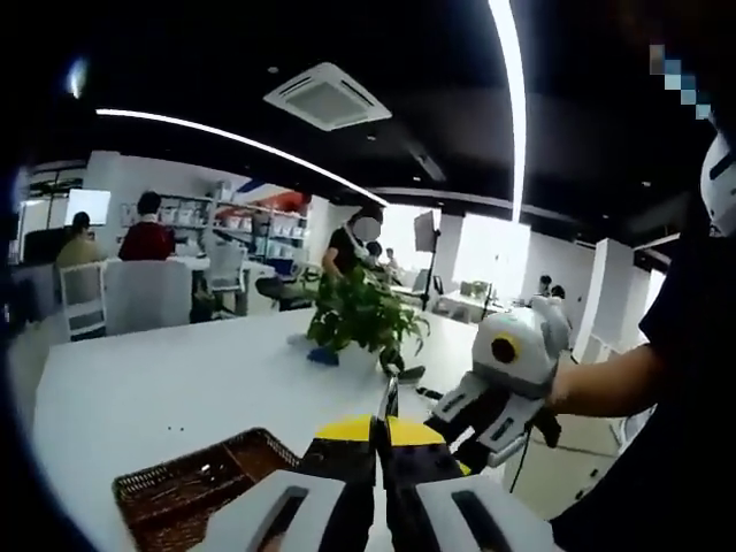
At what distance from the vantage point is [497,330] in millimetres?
176

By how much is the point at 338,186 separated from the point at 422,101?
13.849 feet

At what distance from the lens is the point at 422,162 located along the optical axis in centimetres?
350.0

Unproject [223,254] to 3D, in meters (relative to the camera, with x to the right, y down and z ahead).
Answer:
(-1.867, -0.518, 2.410)

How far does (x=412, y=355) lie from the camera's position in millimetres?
1022

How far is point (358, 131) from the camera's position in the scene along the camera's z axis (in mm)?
2968

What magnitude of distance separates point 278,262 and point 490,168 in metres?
4.601

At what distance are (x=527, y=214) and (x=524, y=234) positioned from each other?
444 millimetres

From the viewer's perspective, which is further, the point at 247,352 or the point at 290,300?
the point at 290,300

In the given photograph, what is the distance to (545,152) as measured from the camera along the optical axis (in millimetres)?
2104

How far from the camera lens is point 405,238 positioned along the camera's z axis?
5.647 metres

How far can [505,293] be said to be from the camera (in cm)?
449.0

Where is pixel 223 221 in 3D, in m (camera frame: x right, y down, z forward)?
(-3.415, -1.672, 4.269)

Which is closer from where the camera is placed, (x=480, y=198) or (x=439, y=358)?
(x=439, y=358)

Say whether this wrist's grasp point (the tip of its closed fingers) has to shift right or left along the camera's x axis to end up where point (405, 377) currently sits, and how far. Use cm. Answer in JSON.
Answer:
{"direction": "right", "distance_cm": 8.1}

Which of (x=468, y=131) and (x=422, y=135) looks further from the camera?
(x=422, y=135)

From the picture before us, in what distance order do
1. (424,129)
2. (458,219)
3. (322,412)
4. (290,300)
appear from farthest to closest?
(458,219)
(424,129)
(290,300)
(322,412)

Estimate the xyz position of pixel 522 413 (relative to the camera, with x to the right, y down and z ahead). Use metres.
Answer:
(0.114, 0.093, 0.156)

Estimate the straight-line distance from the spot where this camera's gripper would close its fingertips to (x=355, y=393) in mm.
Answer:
592

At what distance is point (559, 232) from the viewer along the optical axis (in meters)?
3.904

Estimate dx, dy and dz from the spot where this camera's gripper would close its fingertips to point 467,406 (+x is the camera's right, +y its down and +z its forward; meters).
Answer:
(0.074, 0.039, 0.054)

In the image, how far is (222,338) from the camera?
0.786m

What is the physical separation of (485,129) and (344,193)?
4547mm

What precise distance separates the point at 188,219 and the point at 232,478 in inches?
212.76

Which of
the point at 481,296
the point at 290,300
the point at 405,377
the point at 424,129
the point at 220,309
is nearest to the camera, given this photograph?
the point at 405,377

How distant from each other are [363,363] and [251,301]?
2602 millimetres

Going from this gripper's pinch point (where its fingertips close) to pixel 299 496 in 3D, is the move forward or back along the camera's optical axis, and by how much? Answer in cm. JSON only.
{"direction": "back", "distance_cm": 7.6}
